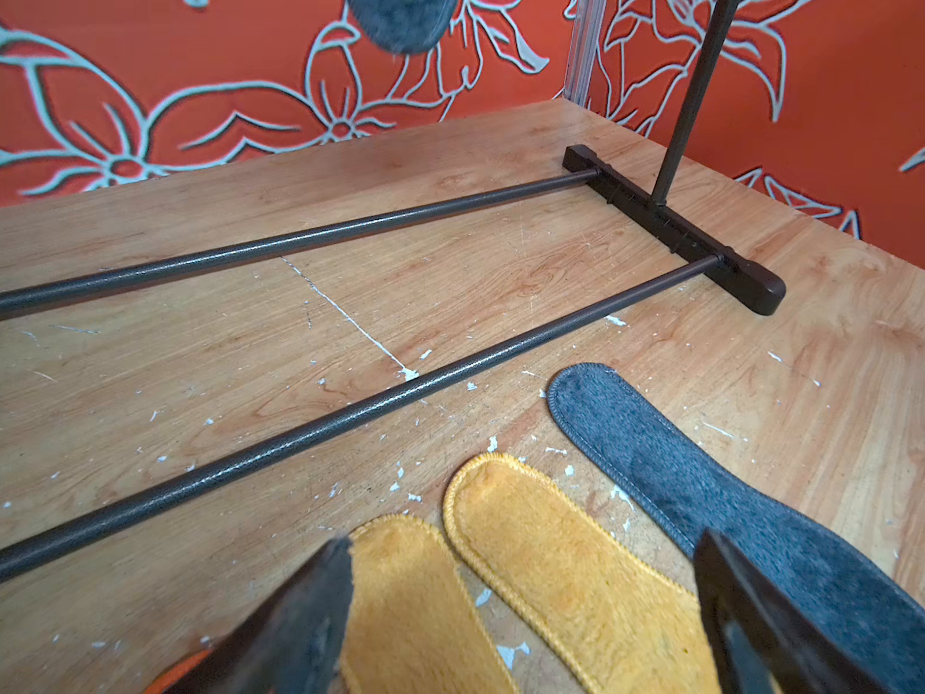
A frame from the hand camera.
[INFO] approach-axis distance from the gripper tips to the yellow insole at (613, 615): 48mm
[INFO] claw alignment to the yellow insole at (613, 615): 50mm right; 110mm down
